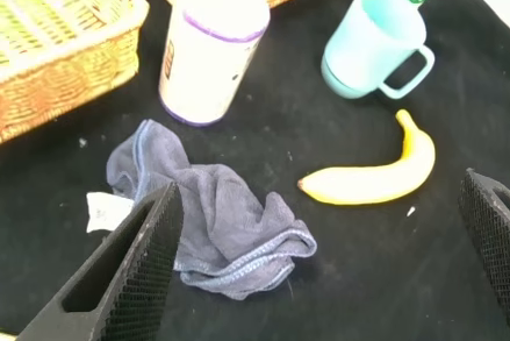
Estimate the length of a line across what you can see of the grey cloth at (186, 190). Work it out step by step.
True size: about 15.2 cm
Endpoints: (135, 133), (274, 286)
Apparent size = sqrt((274 - 135)^2 + (286 - 133)^2) = 207 px
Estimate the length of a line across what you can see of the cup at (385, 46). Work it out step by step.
True size: about 9.7 cm
Endpoints: (327, 46), (424, 46)
Apparent size = 424 - 327 = 97 px
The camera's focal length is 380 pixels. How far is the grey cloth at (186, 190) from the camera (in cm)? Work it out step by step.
Distance = focal length * true size / apparent size = 380 * 15.2 / 207 = 27.9 cm
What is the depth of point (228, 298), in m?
0.29
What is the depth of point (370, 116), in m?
0.43
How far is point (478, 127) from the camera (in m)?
0.51
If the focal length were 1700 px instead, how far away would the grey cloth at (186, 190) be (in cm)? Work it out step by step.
Distance = focal length * true size / apparent size = 1700 * 15.2 / 207 = 124.8 cm
